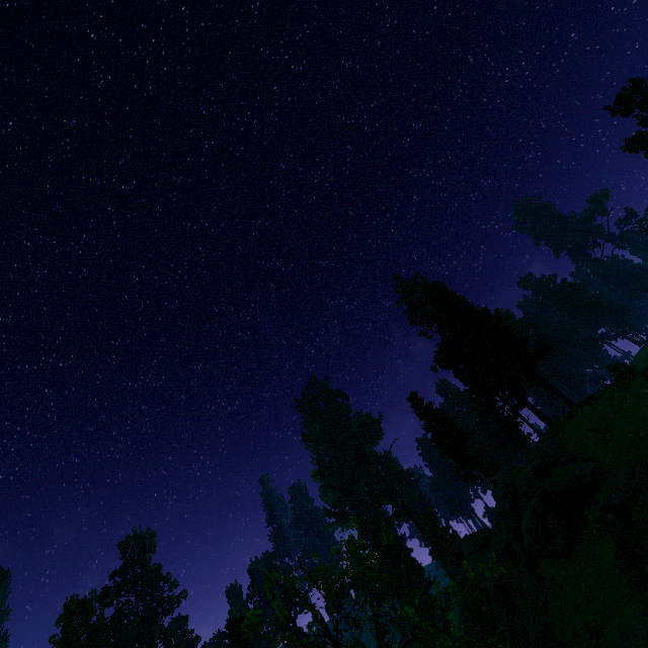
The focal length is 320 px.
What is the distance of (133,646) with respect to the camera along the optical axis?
6556 cm

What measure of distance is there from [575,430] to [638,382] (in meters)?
4.41

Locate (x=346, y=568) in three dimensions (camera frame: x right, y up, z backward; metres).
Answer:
(0.55, -5.86, -7.77)

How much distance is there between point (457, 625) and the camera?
2650 inches

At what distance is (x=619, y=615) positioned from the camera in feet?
48.4

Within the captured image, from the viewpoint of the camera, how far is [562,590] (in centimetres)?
1952

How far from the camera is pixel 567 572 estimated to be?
18891mm

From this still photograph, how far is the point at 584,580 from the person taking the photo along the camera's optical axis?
56.6 ft

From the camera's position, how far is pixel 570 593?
61.0 ft

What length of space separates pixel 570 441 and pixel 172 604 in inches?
3589

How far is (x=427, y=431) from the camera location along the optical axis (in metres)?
41.9

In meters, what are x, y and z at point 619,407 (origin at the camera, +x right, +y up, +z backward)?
(16.62, -4.71, -18.25)

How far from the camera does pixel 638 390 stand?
1800 cm

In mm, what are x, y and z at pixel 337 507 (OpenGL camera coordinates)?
(3285, -44170, -77875)

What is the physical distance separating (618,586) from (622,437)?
6.85 meters
